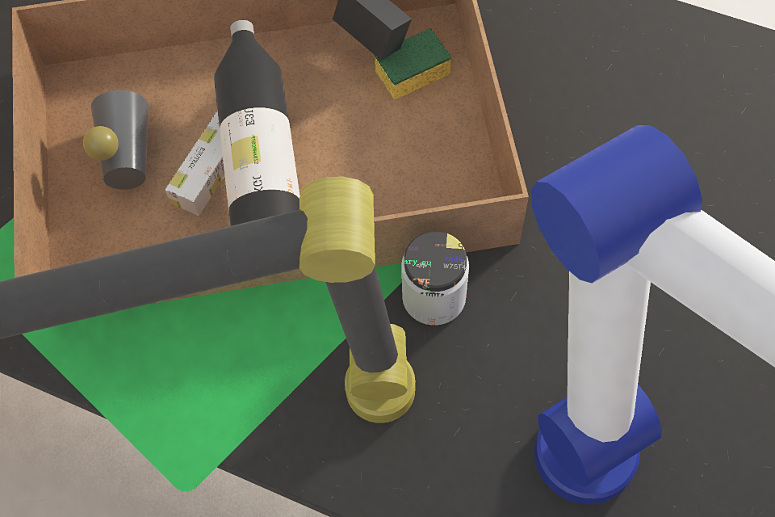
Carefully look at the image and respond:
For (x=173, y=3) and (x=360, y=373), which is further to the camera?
(x=173, y=3)

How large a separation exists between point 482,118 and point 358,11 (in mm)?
218

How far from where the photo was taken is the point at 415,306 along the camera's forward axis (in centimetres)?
124.6

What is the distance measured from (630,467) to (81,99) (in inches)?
34.43

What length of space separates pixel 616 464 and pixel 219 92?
65.8cm

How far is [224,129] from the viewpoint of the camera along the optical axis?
129.2 centimetres

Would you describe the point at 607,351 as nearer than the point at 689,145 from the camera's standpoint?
Yes

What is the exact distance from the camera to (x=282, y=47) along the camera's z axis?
58.06 inches

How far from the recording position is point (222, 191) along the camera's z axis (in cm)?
137.2

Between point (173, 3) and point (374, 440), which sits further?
point (173, 3)

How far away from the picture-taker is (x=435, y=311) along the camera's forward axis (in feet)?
4.066

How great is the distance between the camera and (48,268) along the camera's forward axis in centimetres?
131.8

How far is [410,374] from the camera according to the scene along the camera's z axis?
1.219 metres

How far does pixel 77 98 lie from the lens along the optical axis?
1444mm

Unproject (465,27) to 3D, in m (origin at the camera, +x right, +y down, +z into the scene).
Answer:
(0.108, -0.320, 1.445)

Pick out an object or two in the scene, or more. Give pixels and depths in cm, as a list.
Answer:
- cup (129,135): 133.8 cm
- bottle (254,131): 126.8 cm

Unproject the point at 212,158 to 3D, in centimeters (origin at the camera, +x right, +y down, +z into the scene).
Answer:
(-22.6, -12.9, 135.0)

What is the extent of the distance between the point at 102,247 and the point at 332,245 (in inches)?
23.38
